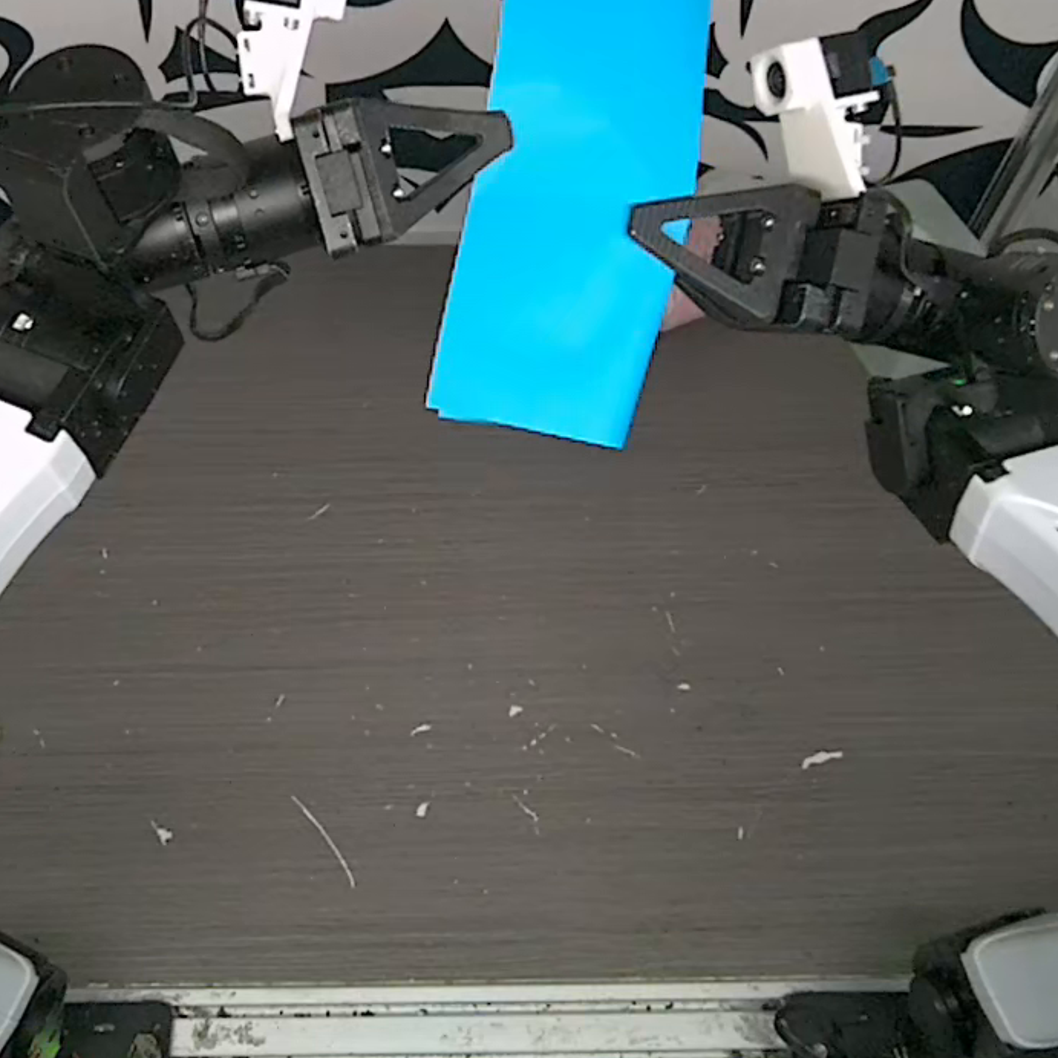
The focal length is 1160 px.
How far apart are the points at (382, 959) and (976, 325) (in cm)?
57.7
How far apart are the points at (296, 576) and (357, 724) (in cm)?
14.8
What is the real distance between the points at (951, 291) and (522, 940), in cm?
53.6
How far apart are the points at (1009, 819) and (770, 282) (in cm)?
57.1
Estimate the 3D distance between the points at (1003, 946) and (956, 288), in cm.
36.8
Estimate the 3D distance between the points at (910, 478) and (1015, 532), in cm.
5.5
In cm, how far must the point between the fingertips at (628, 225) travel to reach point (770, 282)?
7.1
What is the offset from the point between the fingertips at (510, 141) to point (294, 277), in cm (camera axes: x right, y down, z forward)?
-10.5, 6.5, 1.4
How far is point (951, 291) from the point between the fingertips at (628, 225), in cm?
16.0
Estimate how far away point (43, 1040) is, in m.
0.665
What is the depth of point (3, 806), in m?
0.866
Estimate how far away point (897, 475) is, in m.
0.584
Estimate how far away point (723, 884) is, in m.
0.834
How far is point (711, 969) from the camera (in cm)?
79.8
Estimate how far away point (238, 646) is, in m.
0.944
